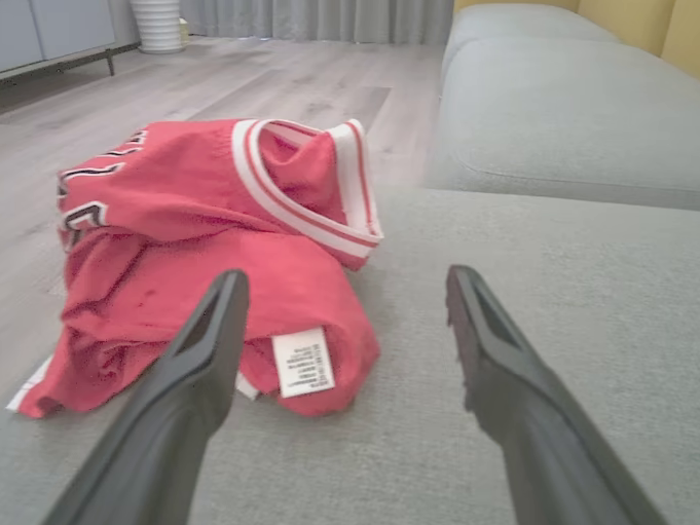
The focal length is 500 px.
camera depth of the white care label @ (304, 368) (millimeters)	245
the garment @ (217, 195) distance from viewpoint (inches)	11.4
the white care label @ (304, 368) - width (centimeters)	2.6
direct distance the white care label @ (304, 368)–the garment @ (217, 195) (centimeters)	11.3
